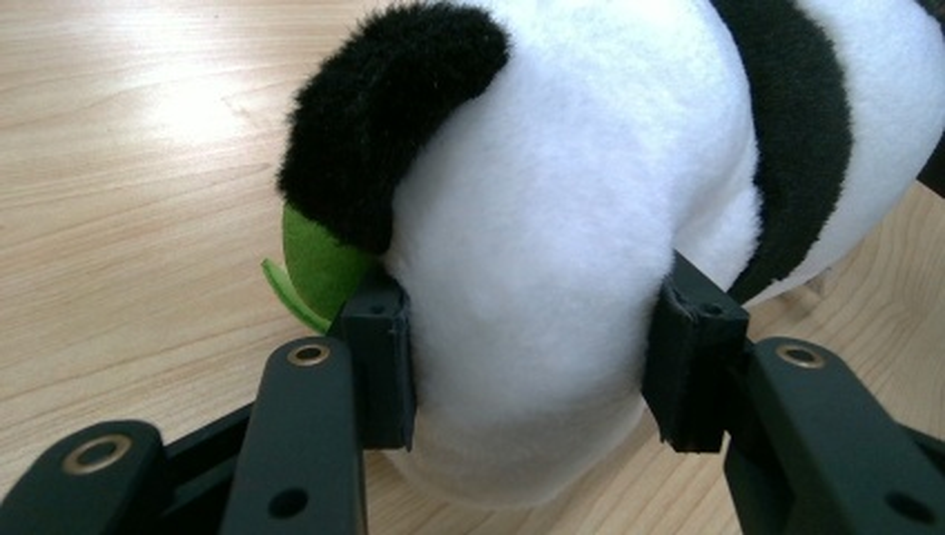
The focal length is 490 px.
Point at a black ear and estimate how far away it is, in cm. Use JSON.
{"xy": [417, 61], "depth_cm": 7.1}
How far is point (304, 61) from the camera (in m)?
0.268
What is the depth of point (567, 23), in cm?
7.8
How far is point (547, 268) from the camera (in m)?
0.077
